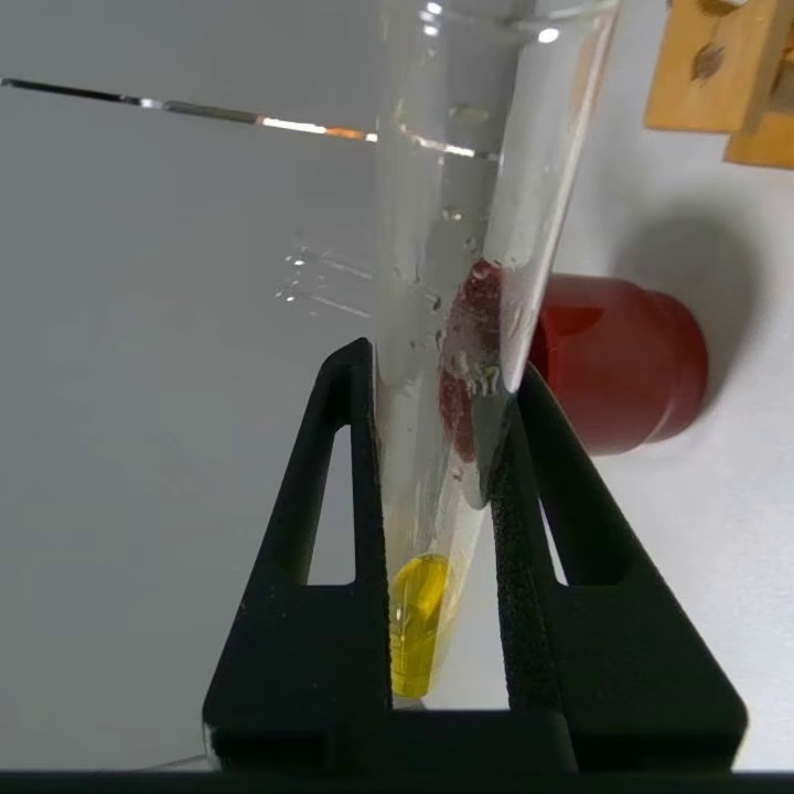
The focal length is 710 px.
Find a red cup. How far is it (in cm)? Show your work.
Location: (619, 356)
Edge pixels: (612, 453), (624, 281)
Apparent size = √((624 − 612)² + (453 − 281)²) = 172 px
Actual size ≈ 7.2 cm
Depth = focal length × actual size ÷ apparent size = 710 × 7.2 ÷ 172 = 29.7 cm
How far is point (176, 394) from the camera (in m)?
0.396
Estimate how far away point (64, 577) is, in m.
0.405
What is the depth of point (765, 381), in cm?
28.1
